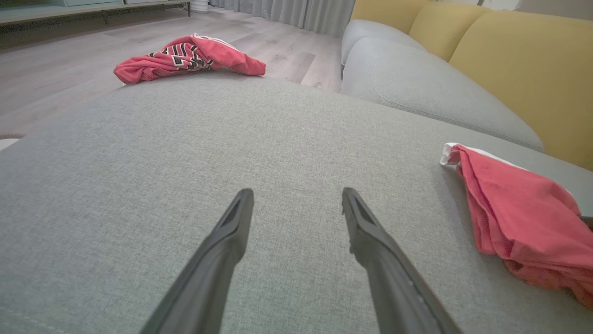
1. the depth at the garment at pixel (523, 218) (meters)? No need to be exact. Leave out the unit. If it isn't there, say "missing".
0.18
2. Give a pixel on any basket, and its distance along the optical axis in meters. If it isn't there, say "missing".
missing
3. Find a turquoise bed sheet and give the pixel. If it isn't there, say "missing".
missing
